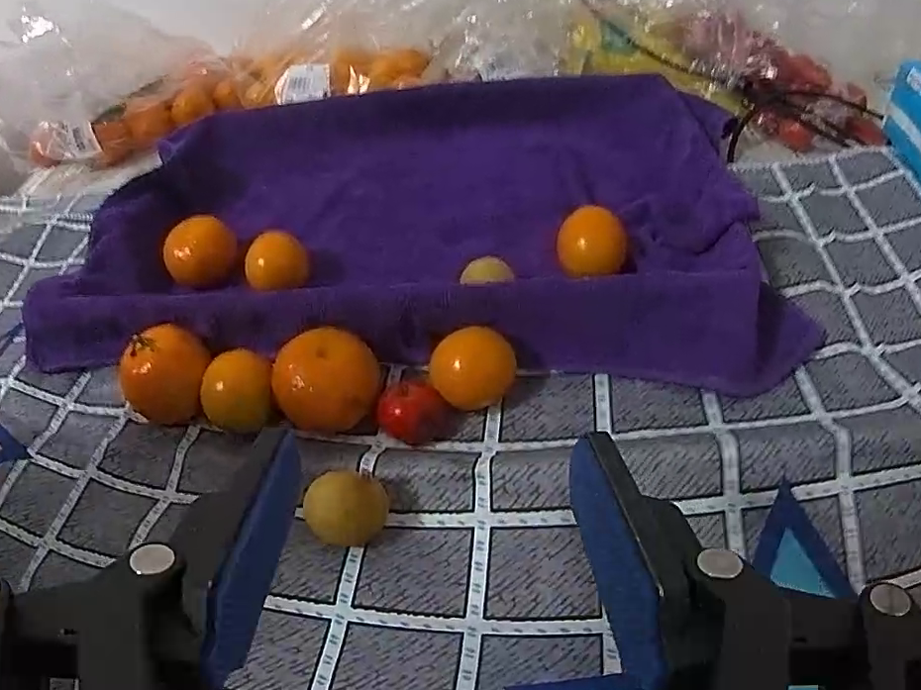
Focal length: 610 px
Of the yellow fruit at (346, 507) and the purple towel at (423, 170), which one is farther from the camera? Looks like the purple towel.
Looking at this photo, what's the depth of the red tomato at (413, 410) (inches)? 8.8 in.
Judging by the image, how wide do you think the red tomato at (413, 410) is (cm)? About 2.8 cm.
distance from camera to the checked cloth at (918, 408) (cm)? Estimated at 17.3 cm.
